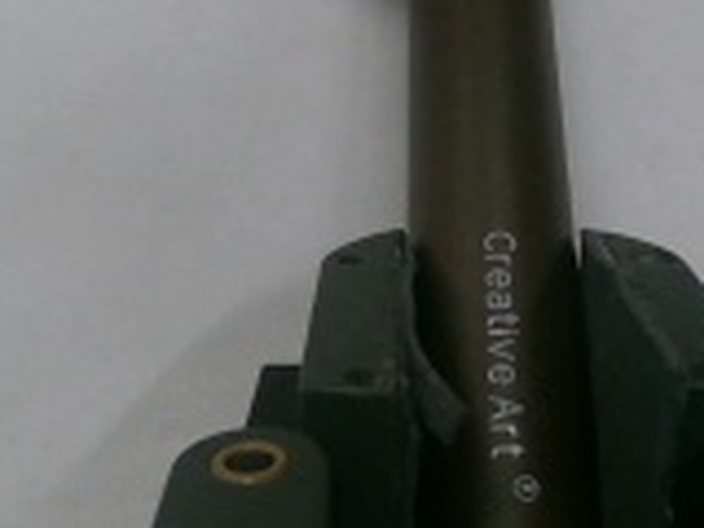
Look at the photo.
Query: How distant is the point at (609, 72) from the point at (121, 486), in centimetres?
Result: roughly 8.5 cm
Query: How far off is the point at (191, 28) from whoever took this picture, in centimetres?
Result: roughly 14.0 cm
Query: Range to the point at (37, 77), in centimetres?
Result: roughly 13.7 cm
Query: Tell me how far into the scene the point at (138, 200) sits, measured from the camera. (Unit: centimetres)
Result: roughly 12.6 cm
Query: Could you tell me how far apart the point at (37, 77) and the point at (679, 187) really are, in centimetres?
Result: roughly 8.9 cm
